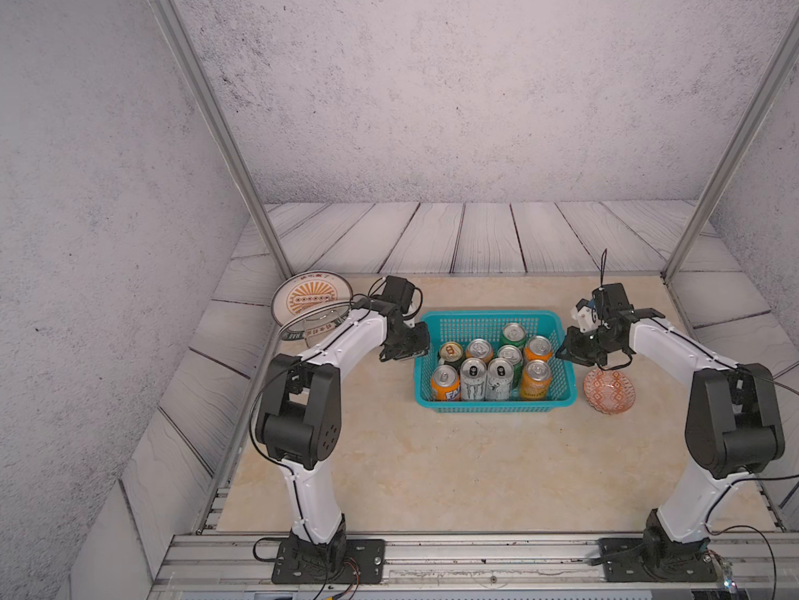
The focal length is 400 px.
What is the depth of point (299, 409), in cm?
53.7
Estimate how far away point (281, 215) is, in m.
1.103
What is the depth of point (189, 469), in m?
0.814
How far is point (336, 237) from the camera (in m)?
1.161
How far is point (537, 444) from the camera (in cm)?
90.5
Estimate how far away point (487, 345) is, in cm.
92.9
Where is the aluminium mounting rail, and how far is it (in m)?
(409, 563), 0.757 m
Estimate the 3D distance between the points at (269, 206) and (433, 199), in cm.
44.3
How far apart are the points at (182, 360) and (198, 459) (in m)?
0.222
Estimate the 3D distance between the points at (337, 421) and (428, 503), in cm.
37.8
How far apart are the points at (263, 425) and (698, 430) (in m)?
0.557
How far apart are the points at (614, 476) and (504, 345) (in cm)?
36.0
